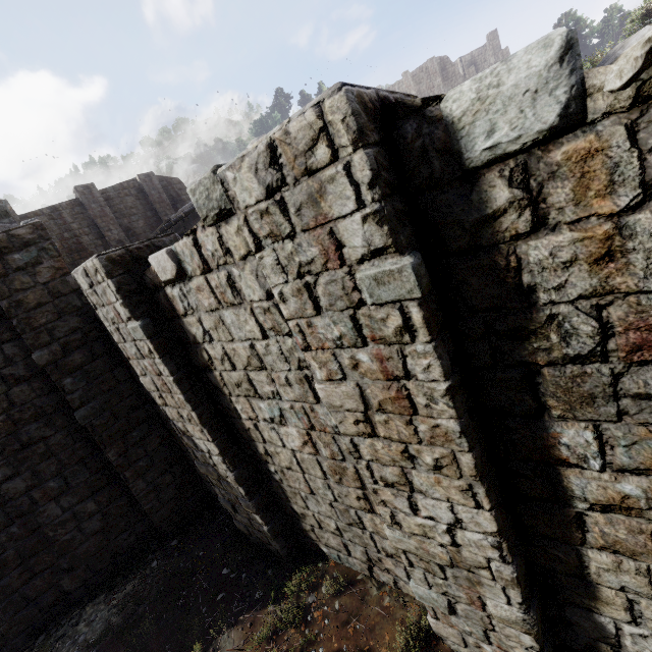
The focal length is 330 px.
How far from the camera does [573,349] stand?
2.18 meters

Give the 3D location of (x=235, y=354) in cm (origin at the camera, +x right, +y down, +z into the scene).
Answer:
(-124, 39, 449)

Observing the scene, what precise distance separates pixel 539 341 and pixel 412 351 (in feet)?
2.85

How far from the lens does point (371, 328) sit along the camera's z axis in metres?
2.50

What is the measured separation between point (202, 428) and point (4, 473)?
4.65 m

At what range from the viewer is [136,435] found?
7.58m

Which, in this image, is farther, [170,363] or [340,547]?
[340,547]

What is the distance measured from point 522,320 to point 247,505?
5658 millimetres

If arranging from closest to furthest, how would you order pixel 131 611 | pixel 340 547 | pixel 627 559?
pixel 627 559 → pixel 340 547 → pixel 131 611

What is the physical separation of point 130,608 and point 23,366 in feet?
17.4

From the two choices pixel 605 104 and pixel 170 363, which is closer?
pixel 605 104

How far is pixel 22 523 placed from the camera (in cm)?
667

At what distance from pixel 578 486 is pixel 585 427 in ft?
2.07

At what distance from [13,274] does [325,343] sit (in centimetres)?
697

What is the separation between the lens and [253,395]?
4.78 m

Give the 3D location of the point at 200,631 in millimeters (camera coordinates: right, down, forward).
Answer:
(-2213, 5367, 5734)

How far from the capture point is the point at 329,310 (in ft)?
8.66

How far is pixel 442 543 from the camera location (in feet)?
10.8

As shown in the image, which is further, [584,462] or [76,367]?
[76,367]

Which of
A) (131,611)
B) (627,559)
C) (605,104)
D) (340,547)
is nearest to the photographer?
(605,104)

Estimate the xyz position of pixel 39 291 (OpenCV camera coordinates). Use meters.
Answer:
(-5.69, -0.68, 6.47)

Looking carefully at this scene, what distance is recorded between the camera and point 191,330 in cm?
486

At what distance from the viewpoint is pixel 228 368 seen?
188 inches
